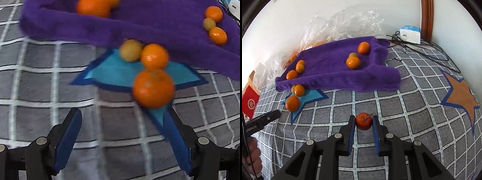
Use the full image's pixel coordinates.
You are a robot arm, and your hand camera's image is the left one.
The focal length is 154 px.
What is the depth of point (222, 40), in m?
0.23
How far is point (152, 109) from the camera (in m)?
0.15
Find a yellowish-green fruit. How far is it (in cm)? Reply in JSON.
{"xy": [130, 50], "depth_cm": 16.7}
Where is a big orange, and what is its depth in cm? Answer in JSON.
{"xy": [154, 88], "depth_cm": 13.7}
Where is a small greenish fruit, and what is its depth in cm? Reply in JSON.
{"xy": [210, 23], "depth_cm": 24.4}
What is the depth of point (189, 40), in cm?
17.4
